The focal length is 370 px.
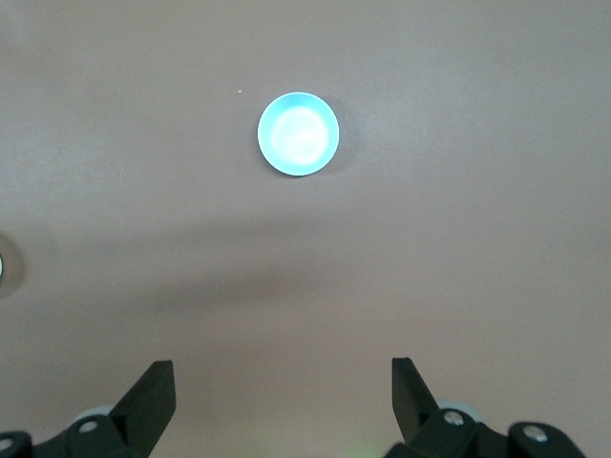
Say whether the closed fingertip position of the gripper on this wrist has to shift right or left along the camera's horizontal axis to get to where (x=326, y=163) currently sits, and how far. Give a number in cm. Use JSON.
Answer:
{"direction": "right", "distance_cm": 3.8}

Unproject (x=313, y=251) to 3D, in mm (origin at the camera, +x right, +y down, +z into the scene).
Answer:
(9, 35, 618)

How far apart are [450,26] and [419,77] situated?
85 mm

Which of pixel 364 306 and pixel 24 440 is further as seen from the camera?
pixel 364 306

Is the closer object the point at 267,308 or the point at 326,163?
the point at 326,163

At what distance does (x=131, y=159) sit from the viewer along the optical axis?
1.963 ft

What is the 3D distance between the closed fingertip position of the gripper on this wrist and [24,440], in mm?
92

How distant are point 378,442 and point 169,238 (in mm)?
524

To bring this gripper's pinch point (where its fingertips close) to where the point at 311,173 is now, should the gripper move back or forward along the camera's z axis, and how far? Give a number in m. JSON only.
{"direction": "forward", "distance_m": 0.433}

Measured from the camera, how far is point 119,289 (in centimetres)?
63.6

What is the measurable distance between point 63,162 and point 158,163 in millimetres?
159

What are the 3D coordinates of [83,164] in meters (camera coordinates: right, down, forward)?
(-0.368, -0.108, 0.601)

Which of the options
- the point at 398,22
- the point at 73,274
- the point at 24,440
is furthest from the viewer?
the point at 73,274

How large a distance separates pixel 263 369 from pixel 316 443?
0.174 m

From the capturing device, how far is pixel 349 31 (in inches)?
21.97

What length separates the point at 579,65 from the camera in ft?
1.827

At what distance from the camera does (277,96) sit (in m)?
0.578

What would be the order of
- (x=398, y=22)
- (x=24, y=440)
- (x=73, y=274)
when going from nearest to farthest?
(x=24, y=440), (x=398, y=22), (x=73, y=274)

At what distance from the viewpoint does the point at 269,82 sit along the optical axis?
1.886ft

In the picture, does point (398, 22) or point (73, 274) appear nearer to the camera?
point (398, 22)

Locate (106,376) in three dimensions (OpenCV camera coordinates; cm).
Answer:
(-36.6, 26.5, 66.4)

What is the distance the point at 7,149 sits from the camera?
59.9 cm

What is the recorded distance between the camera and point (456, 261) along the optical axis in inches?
24.23

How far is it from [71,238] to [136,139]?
0.674 feet

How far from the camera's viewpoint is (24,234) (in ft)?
2.043

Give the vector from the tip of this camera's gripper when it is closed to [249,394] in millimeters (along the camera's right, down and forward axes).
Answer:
(-94, 236, 498)

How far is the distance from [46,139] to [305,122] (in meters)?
0.424
